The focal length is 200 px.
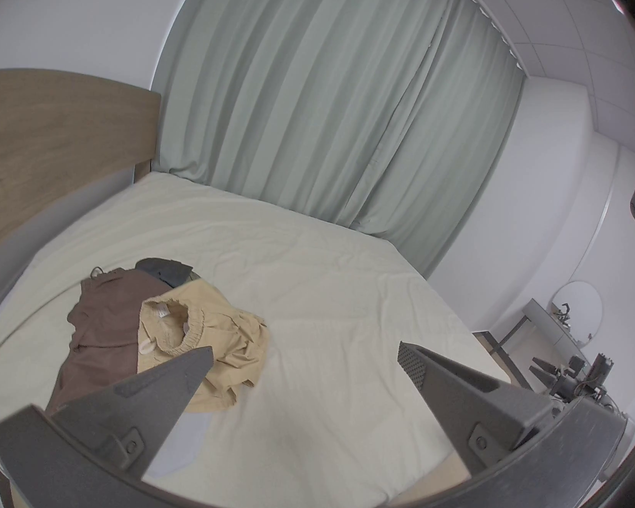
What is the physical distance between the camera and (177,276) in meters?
0.421

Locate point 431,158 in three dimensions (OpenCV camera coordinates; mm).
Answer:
(934, -761, 1405)

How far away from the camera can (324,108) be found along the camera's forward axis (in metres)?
1.062

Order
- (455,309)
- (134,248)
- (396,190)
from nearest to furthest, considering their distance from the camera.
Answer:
(134,248) < (396,190) < (455,309)

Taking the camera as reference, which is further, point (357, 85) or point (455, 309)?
point (455, 309)

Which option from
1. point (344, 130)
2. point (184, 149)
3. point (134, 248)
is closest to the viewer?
point (134, 248)

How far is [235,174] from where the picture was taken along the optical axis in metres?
1.170

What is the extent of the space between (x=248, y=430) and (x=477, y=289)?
89.22 inches

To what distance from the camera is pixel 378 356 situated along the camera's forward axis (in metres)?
0.565

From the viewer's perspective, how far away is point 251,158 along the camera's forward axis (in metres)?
1.115

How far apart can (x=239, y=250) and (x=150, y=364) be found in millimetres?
512

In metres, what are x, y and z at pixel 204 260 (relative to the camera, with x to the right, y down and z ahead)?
(-0.360, 0.023, 0.575)

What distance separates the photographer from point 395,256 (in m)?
1.524

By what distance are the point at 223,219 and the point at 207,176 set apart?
51.7 cm

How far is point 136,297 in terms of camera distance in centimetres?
31.3

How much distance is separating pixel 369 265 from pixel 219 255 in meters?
0.800

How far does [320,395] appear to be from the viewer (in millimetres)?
398

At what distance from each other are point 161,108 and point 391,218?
1.806m

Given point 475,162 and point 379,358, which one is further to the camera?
point 475,162

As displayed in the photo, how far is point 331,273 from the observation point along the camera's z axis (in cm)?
86.6

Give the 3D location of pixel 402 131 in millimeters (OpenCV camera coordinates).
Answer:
(611, -858, 1214)

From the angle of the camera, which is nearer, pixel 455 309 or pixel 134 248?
pixel 134 248

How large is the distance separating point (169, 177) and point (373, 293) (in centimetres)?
127.1
